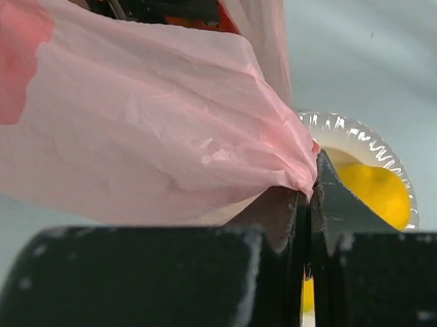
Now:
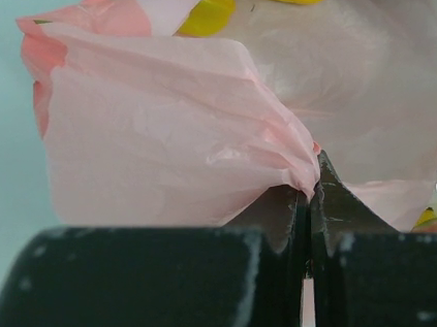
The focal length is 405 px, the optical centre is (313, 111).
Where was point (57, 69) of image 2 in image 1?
moved
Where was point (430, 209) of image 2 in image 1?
hidden
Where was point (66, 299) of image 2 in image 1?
on the gripper
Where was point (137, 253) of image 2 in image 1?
on the gripper
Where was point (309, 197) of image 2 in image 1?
on the gripper
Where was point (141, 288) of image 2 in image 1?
on the gripper
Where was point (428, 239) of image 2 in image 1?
on the gripper
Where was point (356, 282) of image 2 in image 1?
on the gripper
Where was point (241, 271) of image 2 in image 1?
on the gripper
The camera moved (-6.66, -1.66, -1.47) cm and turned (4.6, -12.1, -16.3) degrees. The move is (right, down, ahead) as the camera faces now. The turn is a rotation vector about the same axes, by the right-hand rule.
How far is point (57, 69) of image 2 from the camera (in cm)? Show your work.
Match in image 1: it moved, so can't triangulate
Depth ≈ 12.6 cm
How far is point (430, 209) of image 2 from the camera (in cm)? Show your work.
Match in image 1: hidden, so can't triangulate
Depth ≈ 36.0 cm
